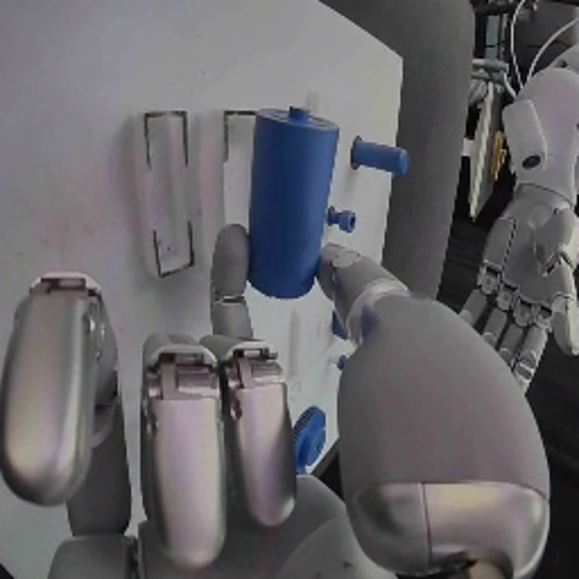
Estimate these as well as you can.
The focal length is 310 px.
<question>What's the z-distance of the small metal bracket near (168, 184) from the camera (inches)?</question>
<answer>4.6 in</answer>
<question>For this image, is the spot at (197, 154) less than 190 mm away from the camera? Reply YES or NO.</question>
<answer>YES</answer>
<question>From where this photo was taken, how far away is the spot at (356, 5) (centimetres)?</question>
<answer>20.2 cm</answer>
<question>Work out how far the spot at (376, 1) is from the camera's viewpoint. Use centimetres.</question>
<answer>22.1 cm</answer>
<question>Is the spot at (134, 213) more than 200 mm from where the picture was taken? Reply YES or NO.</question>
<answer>NO</answer>
